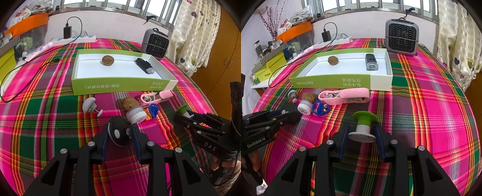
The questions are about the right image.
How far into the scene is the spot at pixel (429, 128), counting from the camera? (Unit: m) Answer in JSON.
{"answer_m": 0.112}
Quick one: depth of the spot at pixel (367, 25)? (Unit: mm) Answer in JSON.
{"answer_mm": 451}
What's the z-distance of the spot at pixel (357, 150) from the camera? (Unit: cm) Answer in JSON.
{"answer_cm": 10.7}
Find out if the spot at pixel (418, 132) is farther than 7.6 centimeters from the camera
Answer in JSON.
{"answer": true}
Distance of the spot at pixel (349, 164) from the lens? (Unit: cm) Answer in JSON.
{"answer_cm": 9.5}
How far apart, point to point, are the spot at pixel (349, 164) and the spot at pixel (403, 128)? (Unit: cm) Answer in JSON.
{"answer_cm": 8.9}
